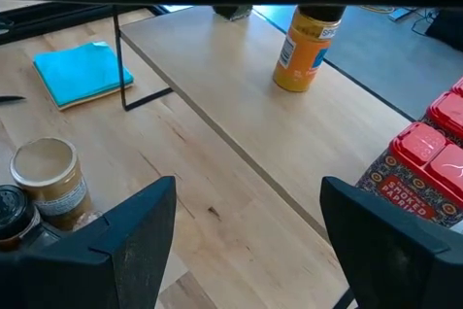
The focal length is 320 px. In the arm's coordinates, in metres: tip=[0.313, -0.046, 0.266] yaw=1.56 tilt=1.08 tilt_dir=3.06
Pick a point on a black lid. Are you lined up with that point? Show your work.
Black lid: at (2, 212)
Spot straight below the gripper: below the picture
Error right in the picture ≈ -0.176 m
Error up in the picture ≈ 0.069 m
Picture right, in the arm's axes = (cos(yaw), sin(yaw)) = (cos(1.56), sin(1.56)) = (0.011, 1.000)
Picture up, in the arm's axes = (-sin(yaw), cos(yaw)) = (-1.000, 0.011)
Move = error right × picture right + error up × picture up = -0.176 × (0.011, 1.000) + 0.069 × (-1.000, 0.011) = (-0.071, -0.175) m
Goal = tip + move = (0.313, -0.046) + (-0.071, -0.175) = (0.242, -0.221) m
Length of the move = √((-0.071)² + (-0.175)²) = 0.189 m
Lined up (within 0.02 m)? 0.189 ≥ 0.02, so no
